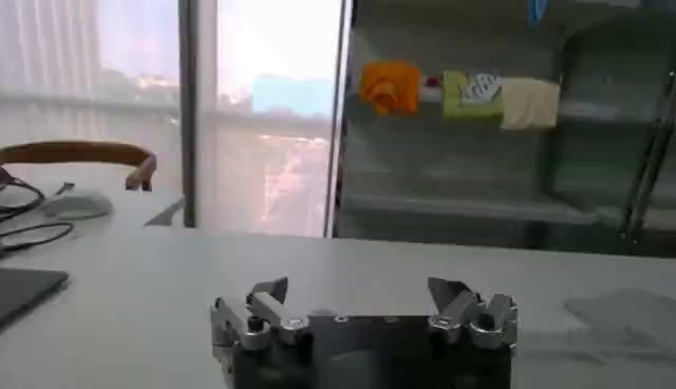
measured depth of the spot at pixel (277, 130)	1.663 metres
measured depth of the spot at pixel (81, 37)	1.542 metres
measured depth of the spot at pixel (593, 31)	1.348 metres
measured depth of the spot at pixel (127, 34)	1.552 metres
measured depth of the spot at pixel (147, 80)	1.607 metres
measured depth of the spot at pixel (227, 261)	0.485 metres
